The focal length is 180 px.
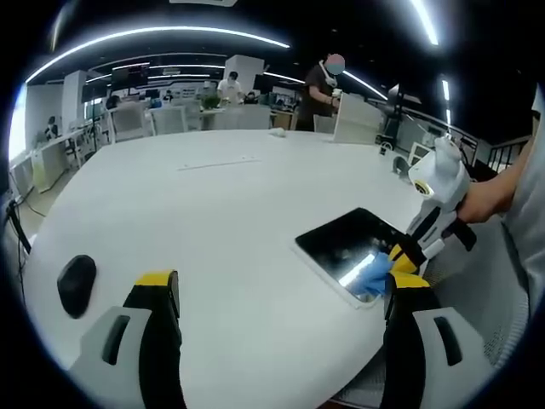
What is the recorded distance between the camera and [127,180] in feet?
1.43

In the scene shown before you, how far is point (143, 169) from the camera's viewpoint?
514 mm

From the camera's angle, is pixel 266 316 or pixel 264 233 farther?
pixel 264 233

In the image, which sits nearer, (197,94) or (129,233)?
(129,233)

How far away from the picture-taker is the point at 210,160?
0.65 meters

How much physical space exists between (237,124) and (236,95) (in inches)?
62.58

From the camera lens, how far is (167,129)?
1.39 metres

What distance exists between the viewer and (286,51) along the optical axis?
3.27 meters

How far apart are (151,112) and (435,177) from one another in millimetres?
1954

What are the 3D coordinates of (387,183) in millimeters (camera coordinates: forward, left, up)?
(718, -477, 89)

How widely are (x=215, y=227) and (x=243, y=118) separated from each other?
1810mm

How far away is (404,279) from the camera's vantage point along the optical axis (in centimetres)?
8.4

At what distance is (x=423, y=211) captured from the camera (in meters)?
0.21

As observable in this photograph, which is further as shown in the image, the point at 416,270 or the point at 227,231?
the point at 227,231

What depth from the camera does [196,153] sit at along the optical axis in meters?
0.72

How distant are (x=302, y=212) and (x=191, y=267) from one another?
0.26 m

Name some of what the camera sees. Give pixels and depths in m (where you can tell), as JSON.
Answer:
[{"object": "white table", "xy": [213, 213], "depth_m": 0.357}, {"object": "black mouse", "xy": [76, 285]}]

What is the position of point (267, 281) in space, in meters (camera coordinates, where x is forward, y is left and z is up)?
(0.232, 0.019, -0.107)
